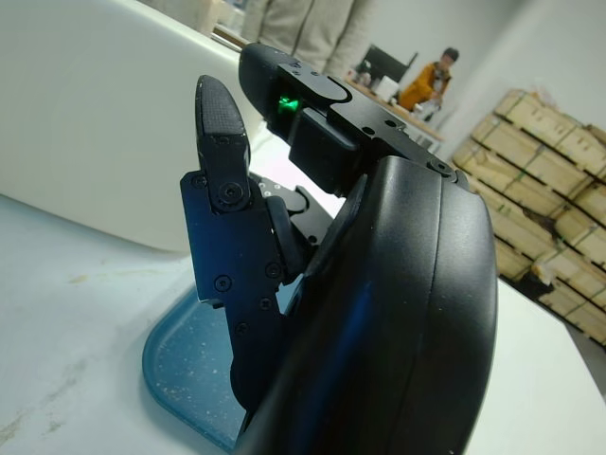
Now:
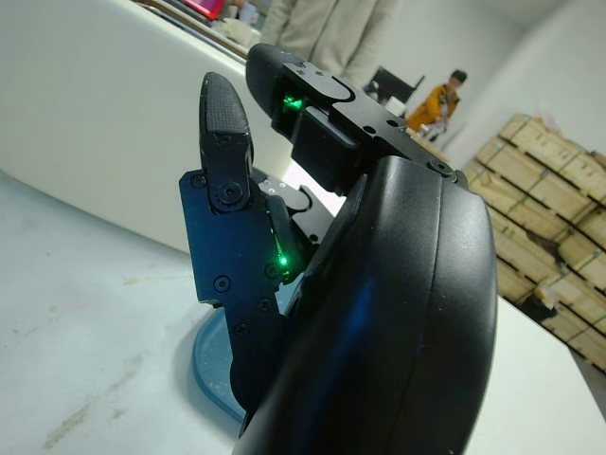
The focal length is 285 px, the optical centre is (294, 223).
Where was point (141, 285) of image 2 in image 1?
[89, 283]
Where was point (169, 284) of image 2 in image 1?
[122, 281]
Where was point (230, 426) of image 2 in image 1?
[185, 434]
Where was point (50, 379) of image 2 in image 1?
out of view
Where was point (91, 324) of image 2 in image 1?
[28, 328]
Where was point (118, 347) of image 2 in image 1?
[59, 352]
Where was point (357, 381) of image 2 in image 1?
on the gripper
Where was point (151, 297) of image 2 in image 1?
[100, 295]
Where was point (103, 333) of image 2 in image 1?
[42, 337]
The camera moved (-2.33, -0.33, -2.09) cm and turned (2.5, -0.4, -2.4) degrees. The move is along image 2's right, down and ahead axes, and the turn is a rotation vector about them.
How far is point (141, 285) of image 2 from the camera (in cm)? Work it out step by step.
In image 1: (89, 283)
Lens distortion: small
Without the rotation = (89, 283) rotated by (-2.5, 0.4, 2.4) degrees = (87, 287)
Disparity in x = 87 - 141 = -54 px
Pixels from centre = 87 - 294 = -207 px
Depth = (focal length × move right - pixels from centre × move ahead) / disparity = (285 × (-2.33) - (-207) × (-2.09)) / (-54) = (-664.05 - 432.63) / (-54) = -1096.68 / (-54) = 20.3 cm
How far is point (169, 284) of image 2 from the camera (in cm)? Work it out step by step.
In image 1: (122, 281)
Lens distortion: small
Without the rotation = (122, 281) rotated by (-2.5, 0.4, 2.4) degrees = (121, 287)
Disparity in x = 121 - 169 = -48 px
Pixels from centre = 121 - 294 = -173 px
Depth = (focal length × move right - pixels from centre × move ahead) / disparity = (285 × (-2.33) - (-173) × (-2.09)) / (-48) = (-664.05 - 361.57) / (-48) = -1025.62 / (-48) = 21.4 cm
